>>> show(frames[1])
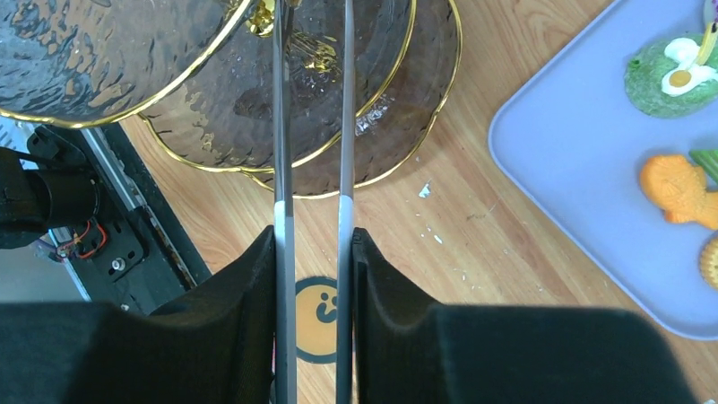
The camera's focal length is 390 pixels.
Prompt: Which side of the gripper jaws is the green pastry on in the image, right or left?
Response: Right

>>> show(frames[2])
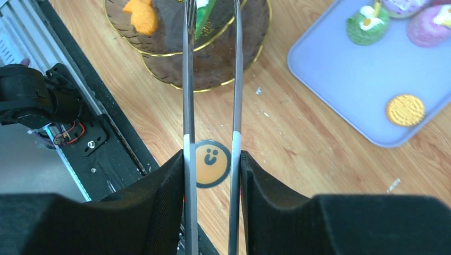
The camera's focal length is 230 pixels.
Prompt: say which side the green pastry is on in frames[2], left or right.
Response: Right

